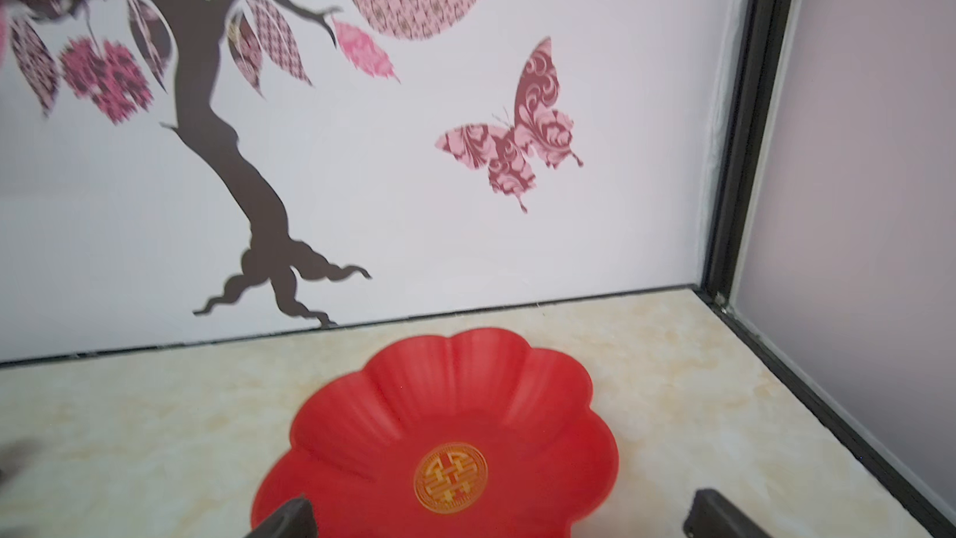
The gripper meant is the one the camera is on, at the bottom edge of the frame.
(1) Would a 10 centimeters advance of the TCP along its approach vector fall short of the fruit bowl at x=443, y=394? Return a boolean.
Solution: true
(2) For alignment with the fruit bowl, is a rightward move of the end effector required? Return a boolean.
Solution: false
